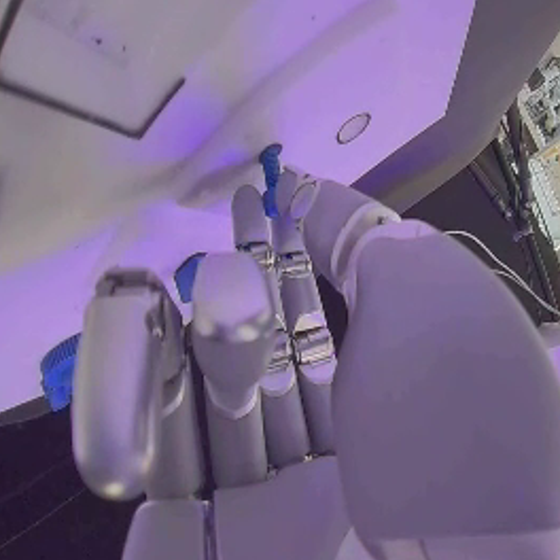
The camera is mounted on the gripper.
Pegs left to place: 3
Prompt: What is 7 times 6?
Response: Seven times six is 42.

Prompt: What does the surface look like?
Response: It is a smooth, pale surface tinted purple by the light.

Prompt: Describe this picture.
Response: A robotic hand with jointed fingers reaches over a pale, purple-lit surface with a few blue objects on it.

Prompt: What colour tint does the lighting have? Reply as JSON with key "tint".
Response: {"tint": "purple"}

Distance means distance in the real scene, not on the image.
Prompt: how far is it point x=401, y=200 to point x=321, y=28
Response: approx 43.1cm

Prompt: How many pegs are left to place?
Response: 3 pegs

